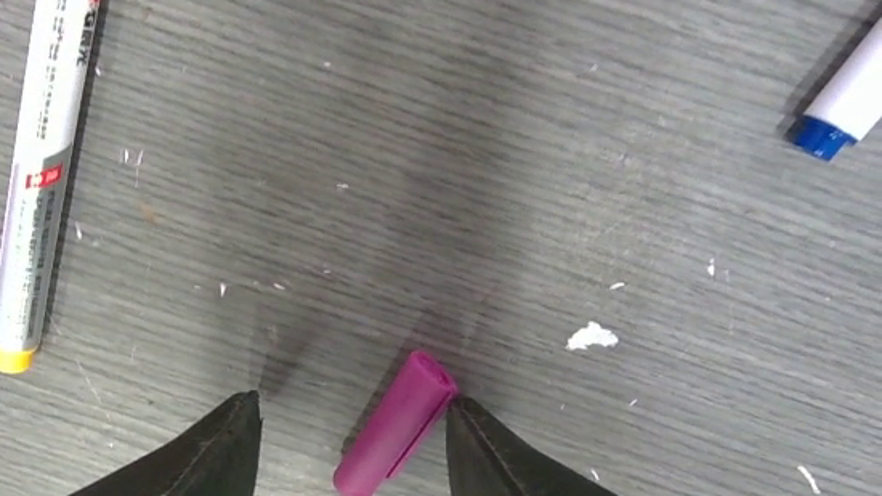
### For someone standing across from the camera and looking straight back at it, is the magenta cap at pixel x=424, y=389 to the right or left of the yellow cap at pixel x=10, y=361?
Left.

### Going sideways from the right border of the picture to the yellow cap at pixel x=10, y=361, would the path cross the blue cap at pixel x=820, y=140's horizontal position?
Yes.

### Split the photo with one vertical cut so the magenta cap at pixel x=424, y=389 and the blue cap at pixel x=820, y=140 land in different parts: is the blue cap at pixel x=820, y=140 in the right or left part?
Right.

